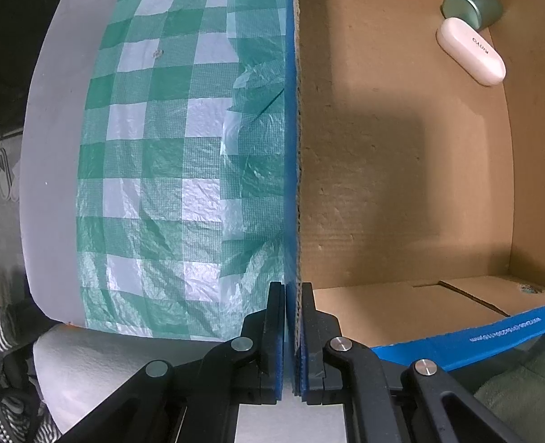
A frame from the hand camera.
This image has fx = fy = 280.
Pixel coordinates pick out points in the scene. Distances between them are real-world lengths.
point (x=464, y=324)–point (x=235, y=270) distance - 155 mm
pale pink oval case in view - Yes
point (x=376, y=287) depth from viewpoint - 188 mm
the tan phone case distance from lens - No tan phone case in this image
